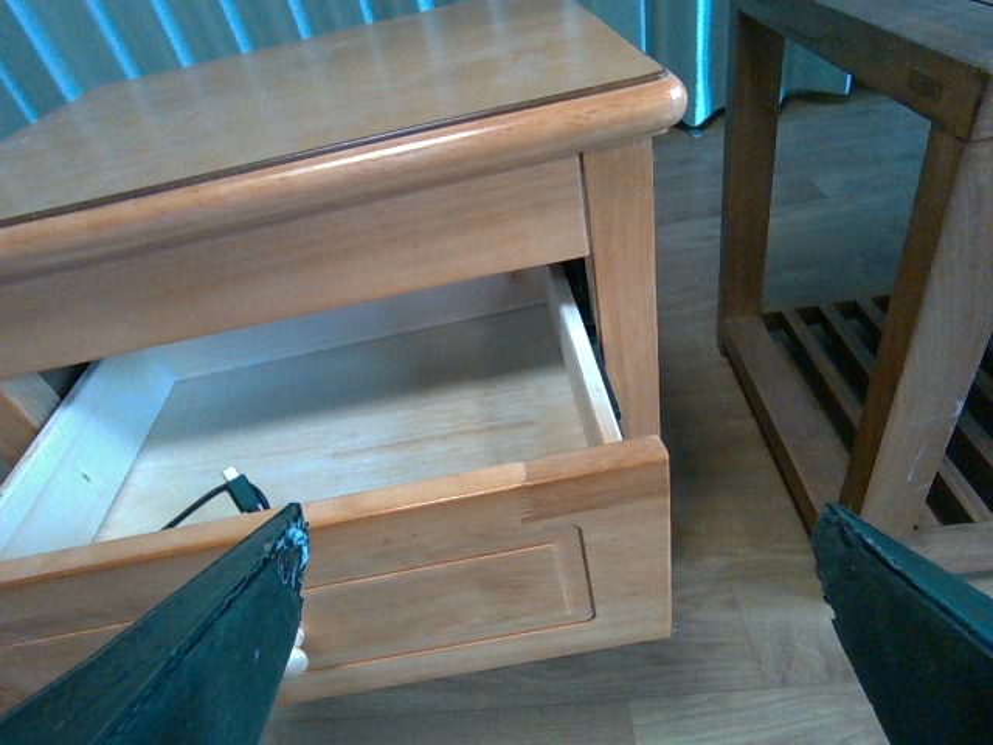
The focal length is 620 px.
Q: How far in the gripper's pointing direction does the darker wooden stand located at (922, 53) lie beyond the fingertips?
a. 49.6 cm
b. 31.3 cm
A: b
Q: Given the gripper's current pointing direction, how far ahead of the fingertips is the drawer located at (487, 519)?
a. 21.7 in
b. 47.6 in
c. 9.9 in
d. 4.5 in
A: d
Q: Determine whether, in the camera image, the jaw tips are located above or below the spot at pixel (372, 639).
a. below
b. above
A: b
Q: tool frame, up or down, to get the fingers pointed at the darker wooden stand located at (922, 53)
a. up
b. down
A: a
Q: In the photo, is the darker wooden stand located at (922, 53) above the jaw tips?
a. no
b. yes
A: b
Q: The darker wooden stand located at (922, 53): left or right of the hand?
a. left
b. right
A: b
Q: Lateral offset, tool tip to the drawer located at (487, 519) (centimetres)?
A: Left by 1.2 cm.
